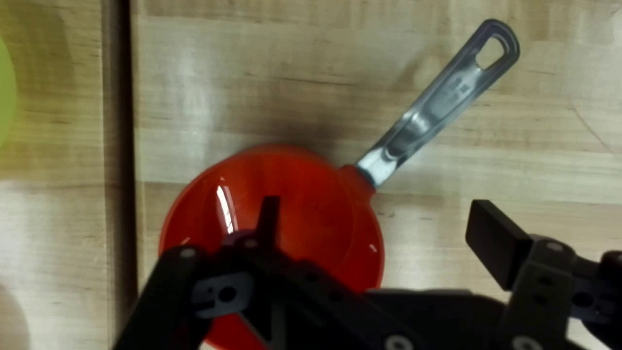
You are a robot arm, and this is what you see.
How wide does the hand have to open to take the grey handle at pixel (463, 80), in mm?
I'd say 16 millimetres.

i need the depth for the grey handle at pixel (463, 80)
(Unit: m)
About 0.136 metres.

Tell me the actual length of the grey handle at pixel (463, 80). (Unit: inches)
That's around 3.1 inches.

